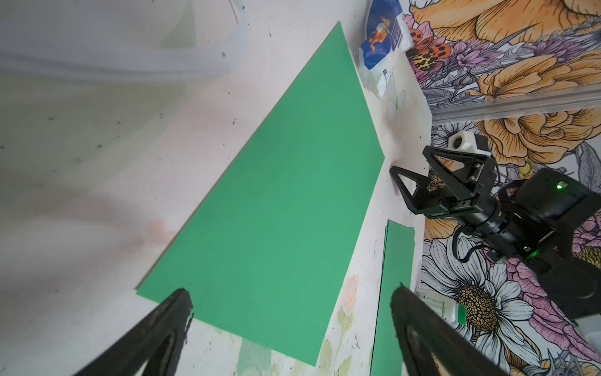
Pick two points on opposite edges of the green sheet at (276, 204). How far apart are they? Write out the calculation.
Actual span ≈ 29.4 cm
Edge pixels: (225, 330), (345, 41)
Span in the image = sqrt((345 - 225)^2 + (330 - 41)^2) = 313 px
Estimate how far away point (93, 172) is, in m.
0.10
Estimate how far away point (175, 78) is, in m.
0.12
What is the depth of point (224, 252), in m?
0.14
